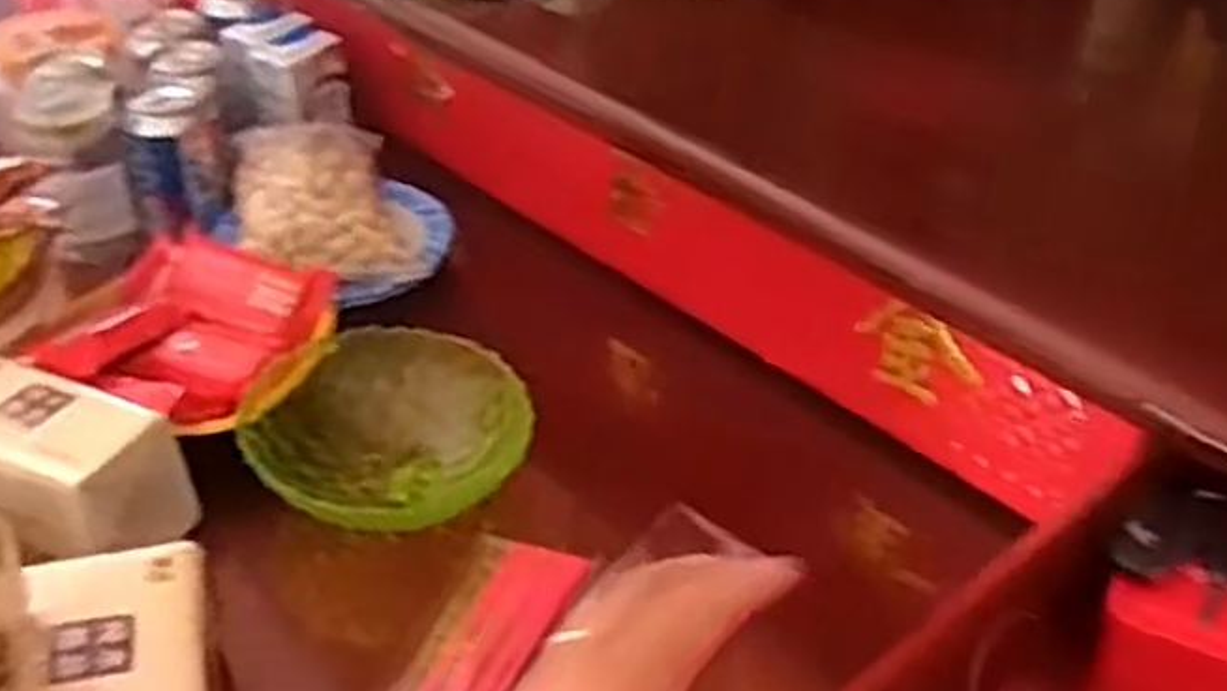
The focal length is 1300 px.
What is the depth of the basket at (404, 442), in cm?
75.6
